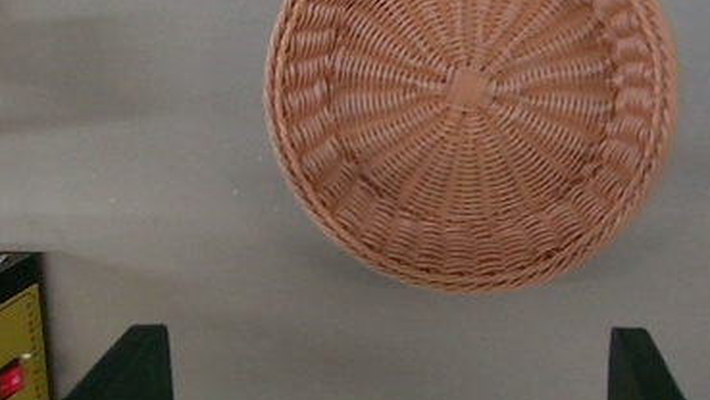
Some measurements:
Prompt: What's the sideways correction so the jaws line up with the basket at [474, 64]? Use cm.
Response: right by 3.2

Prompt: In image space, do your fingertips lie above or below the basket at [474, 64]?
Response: below

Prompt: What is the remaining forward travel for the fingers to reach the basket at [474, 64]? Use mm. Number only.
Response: 415

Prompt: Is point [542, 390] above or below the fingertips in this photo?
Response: below

